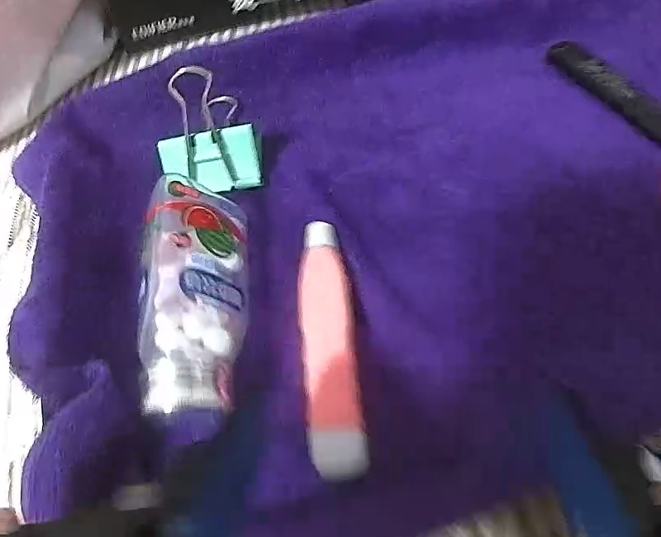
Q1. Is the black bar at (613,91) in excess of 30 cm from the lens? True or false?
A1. False.

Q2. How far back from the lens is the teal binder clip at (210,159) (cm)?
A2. Its depth is about 20.3 cm.

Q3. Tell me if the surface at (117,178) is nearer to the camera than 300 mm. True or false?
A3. True.

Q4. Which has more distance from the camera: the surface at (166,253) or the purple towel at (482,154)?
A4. I'd go with the purple towel at (482,154).

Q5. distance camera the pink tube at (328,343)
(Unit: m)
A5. The camera is 0.161 m from the pink tube at (328,343).

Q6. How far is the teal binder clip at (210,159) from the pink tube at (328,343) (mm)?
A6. Estimated: 94 mm.

